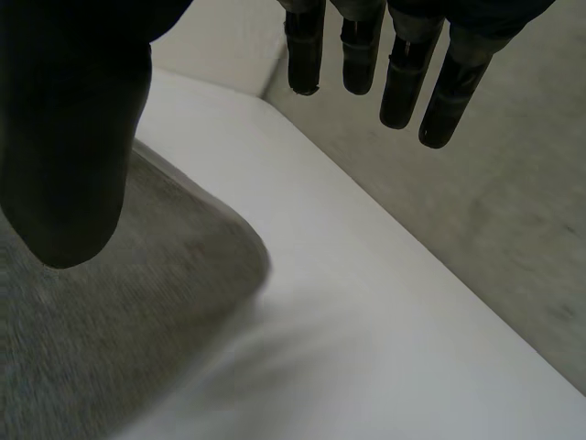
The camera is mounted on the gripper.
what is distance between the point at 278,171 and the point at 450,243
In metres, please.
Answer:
The straight-line distance between the point at 278,171 and the point at 450,243 is 0.325 m.
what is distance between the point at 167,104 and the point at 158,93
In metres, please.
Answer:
The straight-line distance between the point at 167,104 and the point at 158,93 is 0.036 m.
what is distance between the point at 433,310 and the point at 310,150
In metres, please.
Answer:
The straight-line distance between the point at 433,310 and the point at 310,150 is 0.421 m.
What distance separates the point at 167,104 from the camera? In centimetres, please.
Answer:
The camera sees the point at 167,104 at a depth of 59.4 cm.
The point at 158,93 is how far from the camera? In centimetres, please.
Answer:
The point at 158,93 appears at a camera distance of 61.2 cm.
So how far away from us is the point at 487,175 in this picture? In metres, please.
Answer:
From where the picture was taken, the point at 487,175 is about 0.589 m away.
